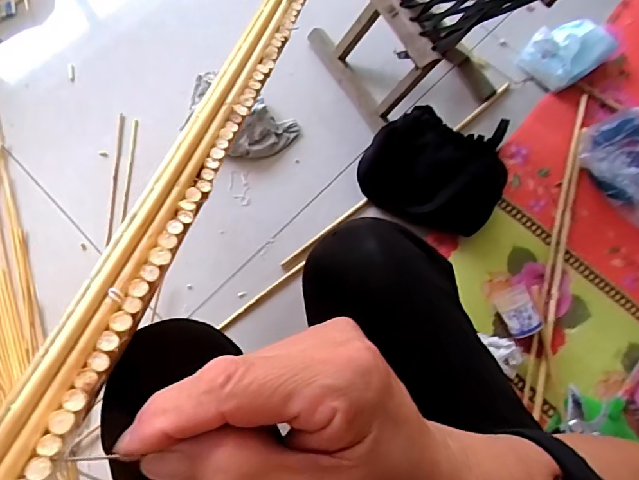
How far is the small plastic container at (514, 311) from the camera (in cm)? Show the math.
Edge pixels: (506, 288), (529, 335)
Real size ≈ 9.0 cm
Size in the image = √((529 - 506)² + (335 - 288)²) = 52 px
Focal length ≈ 480 px
Depth = focal length × real size / size in the image = 480 × 9.0 / 52 = 83.1 cm
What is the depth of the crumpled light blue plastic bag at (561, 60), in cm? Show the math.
Edge pixels: (531, 78), (602, 25)
Real size ≈ 16.2 cm
Size in the image = √((602 - 531)² + (78 - 25)²) = 89 px
Depth = focal length × real size / size in the image = 480 × 16.2 / 89 = 87.4 cm
